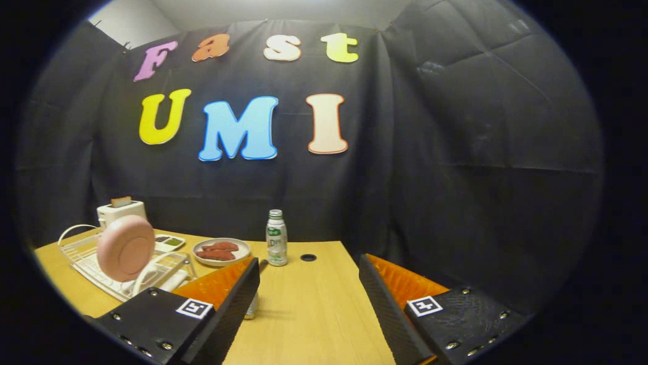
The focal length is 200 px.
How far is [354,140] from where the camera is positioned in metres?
0.837

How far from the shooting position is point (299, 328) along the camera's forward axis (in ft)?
0.849

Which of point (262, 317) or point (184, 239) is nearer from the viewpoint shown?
point (262, 317)

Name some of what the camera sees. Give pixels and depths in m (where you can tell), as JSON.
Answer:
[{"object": "pink plate", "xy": [126, 248]}, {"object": "white dish rack", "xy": [92, 265]}, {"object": "counter", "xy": [307, 319], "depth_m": 0.288}]

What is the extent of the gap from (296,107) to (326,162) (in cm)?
30.1

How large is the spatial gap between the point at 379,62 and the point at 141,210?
1.351m

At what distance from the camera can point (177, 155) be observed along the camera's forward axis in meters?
0.721

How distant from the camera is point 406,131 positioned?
30.43 inches

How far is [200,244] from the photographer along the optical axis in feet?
1.924

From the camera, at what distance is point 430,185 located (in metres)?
0.651

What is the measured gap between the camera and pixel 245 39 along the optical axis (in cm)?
74.9

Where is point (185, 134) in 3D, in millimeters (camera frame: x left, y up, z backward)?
(615, 242, -725)

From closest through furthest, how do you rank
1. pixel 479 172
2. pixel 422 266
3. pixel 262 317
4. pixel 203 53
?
pixel 262 317, pixel 479 172, pixel 422 266, pixel 203 53

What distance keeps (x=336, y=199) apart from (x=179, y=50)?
1.302 m

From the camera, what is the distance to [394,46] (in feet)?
2.506

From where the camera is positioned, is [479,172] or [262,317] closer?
[262,317]

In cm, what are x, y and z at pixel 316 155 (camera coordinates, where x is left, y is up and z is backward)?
(3.0, 12.7, -81.9)

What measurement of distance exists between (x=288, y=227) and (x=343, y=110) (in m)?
0.616
